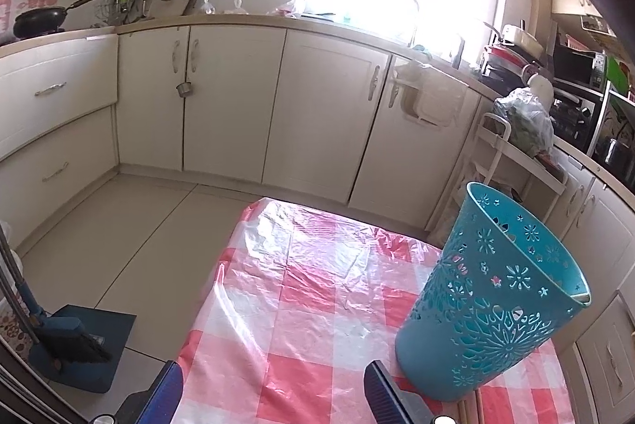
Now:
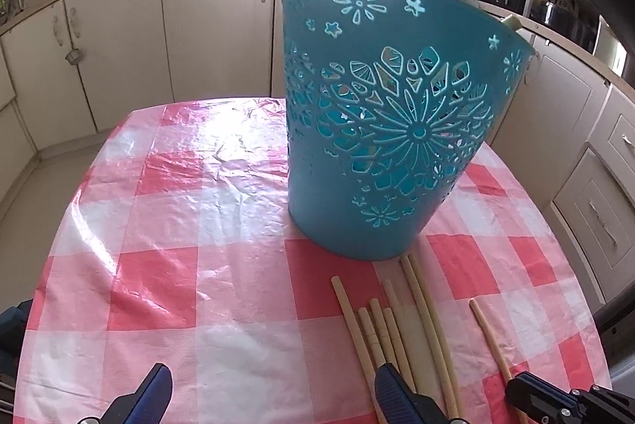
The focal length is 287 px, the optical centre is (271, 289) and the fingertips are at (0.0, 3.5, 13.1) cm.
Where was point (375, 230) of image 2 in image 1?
[455, 386]
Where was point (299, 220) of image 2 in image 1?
[404, 364]
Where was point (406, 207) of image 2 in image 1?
[480, 378]
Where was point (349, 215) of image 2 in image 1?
[444, 375]
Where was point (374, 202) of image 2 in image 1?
[465, 373]
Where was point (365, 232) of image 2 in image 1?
[448, 385]
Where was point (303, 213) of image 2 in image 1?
[411, 362]
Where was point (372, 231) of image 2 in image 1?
[452, 386]
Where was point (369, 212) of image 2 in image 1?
[458, 377]
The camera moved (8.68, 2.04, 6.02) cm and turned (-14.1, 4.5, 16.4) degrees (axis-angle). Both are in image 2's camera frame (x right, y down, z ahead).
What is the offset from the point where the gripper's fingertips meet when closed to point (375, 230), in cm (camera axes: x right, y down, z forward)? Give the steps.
Same point in image 1: (455, 386)
Lens distortion: too large to triangulate
Depth by eye ≈ 15.0 cm
Right of the camera ≈ 5.8 cm
Down from the camera ≈ -3.3 cm
Offset = (right, down, depth) − fingertips = (5.8, -3.3, 15.0) − (0.0, 3.5, 13.1) = (5.8, -6.8, 1.9) cm
Would closing now pinch that exact spot? no
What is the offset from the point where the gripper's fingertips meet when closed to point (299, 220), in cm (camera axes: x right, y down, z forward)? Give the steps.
Same point in image 1: (404, 364)
Lens distortion: too large to triangulate
Depth by eye ≈ 18.1 cm
Right of the camera = (x − centre x) × depth / focal length = (299 − 271) × 18.1 / 287 = 1.8 cm
Down from the camera = (y − centre y) × depth / focal length = (220 − 289) × 18.1 / 287 = -4.4 cm
Offset = (right, down, depth) − fingertips = (1.8, -4.4, 18.1) − (0.0, 3.5, 13.1) = (1.8, -7.9, 5.0) cm
Would closing now pinch that exact spot? no
